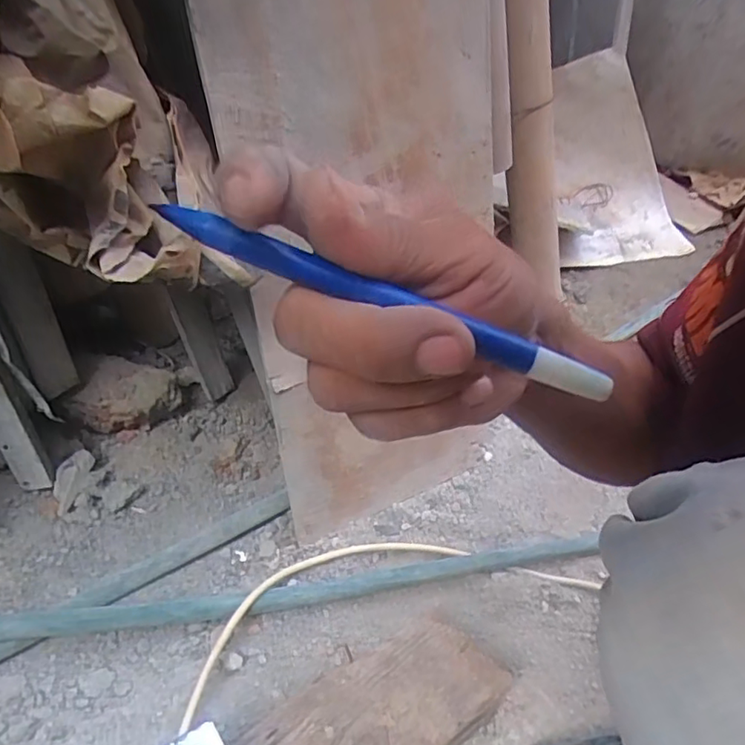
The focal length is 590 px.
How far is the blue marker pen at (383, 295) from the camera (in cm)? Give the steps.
Opposite edges: (149, 205), (611, 392)
Actual size across the line of sight ≈ 13.7 cm
Size in the image = √((611 - 149)² + (392 - 205)²) = 498 px
Depth = focal length × actual size / size in the image = 590 × 13.7 / 498 = 16.2 cm
